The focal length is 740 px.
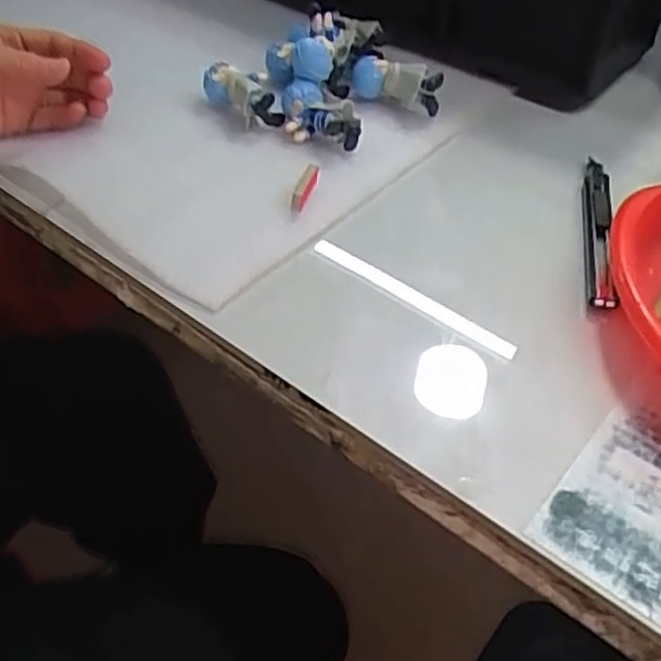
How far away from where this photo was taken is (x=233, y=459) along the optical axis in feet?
3.11

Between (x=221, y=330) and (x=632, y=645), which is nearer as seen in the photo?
(x=632, y=645)

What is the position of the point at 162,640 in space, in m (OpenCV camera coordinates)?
(-0.104, 0.192, 0.457)

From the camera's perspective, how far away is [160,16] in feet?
2.04

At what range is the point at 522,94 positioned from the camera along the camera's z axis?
547 millimetres

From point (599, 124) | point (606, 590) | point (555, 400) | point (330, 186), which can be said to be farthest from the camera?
point (599, 124)

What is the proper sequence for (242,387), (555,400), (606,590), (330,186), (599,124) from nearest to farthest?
(606,590) → (555,400) → (330,186) → (599,124) → (242,387)

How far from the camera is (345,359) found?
362 millimetres

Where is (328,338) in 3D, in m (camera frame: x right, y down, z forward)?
(-0.001, 0.004, 0.370)

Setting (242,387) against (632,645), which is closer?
(632,645)

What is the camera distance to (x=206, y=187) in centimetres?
44.9

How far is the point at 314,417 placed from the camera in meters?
0.35

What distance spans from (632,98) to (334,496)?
0.57 metres

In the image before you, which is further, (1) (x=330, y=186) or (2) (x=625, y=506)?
(1) (x=330, y=186)

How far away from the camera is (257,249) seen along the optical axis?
417 millimetres

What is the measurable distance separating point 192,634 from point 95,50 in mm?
370

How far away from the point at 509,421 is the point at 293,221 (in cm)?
17.3

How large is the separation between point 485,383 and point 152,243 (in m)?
0.20

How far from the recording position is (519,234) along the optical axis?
0.43m

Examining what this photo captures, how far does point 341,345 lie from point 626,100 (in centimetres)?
34.3

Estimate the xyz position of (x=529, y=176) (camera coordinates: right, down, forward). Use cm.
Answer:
(12.7, -9.8, 47.5)

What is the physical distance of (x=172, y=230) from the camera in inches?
16.67

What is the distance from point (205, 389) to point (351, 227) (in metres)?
0.55
